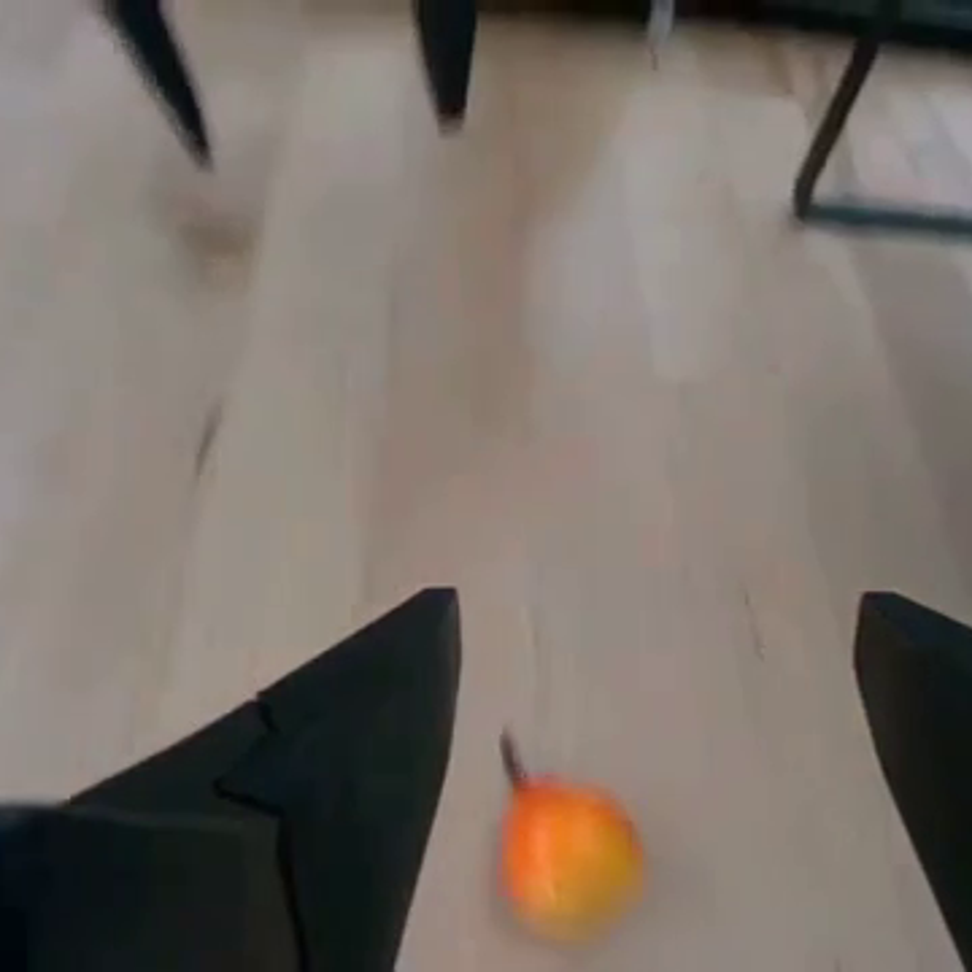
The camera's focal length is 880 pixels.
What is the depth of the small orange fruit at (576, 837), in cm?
20.2
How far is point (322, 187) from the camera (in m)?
0.335
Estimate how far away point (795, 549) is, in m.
0.279
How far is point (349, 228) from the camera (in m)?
0.325
